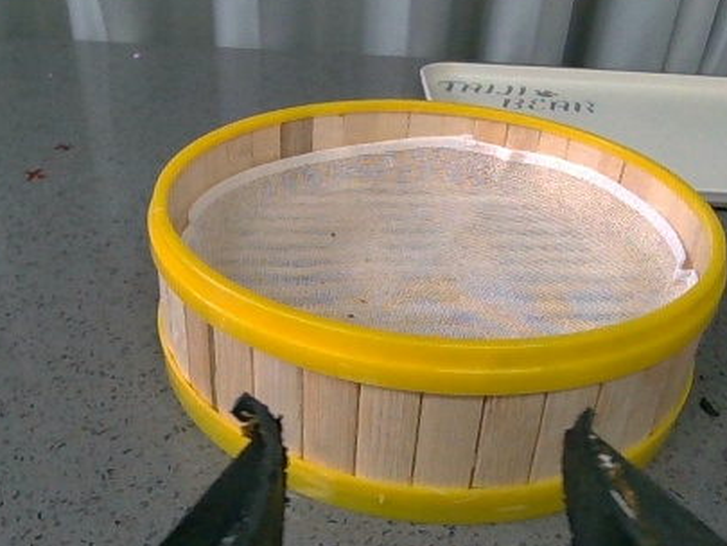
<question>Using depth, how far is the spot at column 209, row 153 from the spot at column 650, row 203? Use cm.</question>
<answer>Estimated: 19.6 cm.</answer>
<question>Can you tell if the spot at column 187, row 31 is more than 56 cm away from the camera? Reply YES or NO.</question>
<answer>YES</answer>
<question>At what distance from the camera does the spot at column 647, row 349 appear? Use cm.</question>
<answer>The spot at column 647, row 349 sits about 20.5 cm away.</answer>
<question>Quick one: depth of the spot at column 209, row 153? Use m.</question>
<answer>0.316 m or so.</answer>
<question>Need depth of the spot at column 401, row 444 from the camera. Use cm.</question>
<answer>Around 20.5 cm.</answer>
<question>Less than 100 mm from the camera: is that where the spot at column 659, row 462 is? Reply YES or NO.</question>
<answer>NO</answer>
